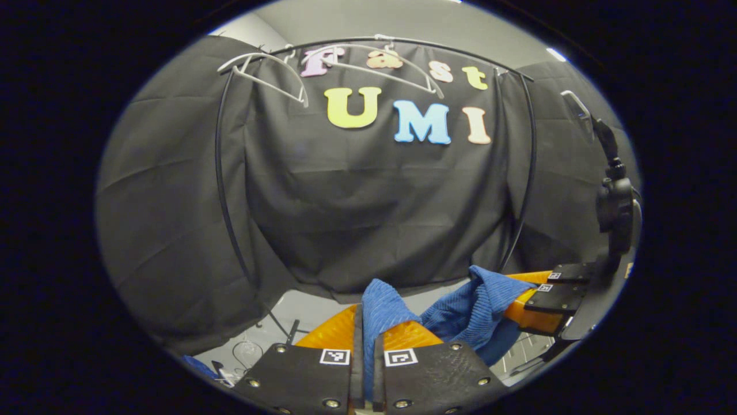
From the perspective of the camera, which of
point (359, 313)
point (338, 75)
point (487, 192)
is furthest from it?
point (487, 192)

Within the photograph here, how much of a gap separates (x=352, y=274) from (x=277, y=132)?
1081 millimetres

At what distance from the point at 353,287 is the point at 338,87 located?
1447mm

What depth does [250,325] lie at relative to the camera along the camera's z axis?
904mm

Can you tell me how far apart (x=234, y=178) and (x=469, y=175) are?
1366 mm

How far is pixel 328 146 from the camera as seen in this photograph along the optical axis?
89.9 centimetres

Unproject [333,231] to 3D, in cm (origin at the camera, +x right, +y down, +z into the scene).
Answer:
(-19.7, 14.3, 104.3)

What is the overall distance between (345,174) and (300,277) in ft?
2.99

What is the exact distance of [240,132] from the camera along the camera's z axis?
84.6cm

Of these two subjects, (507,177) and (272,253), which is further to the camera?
(272,253)

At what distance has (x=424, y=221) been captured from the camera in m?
1.03

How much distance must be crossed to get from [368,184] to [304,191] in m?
0.35

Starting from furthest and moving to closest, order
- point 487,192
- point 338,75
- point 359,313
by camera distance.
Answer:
point 487,192
point 338,75
point 359,313

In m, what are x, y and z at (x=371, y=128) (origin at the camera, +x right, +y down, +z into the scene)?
(0.018, -0.478, 0.878)

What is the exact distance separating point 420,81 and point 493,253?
134.7 cm

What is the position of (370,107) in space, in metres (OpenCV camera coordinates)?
(0.015, -0.635, 0.868)

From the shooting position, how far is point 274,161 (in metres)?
0.91

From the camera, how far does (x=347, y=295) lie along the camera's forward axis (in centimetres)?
120.3

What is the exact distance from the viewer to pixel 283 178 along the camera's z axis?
0.94 metres

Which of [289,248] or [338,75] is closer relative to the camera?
[338,75]

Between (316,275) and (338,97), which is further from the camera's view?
(316,275)

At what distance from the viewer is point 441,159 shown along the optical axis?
93.3 centimetres

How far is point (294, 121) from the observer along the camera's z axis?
0.85 metres
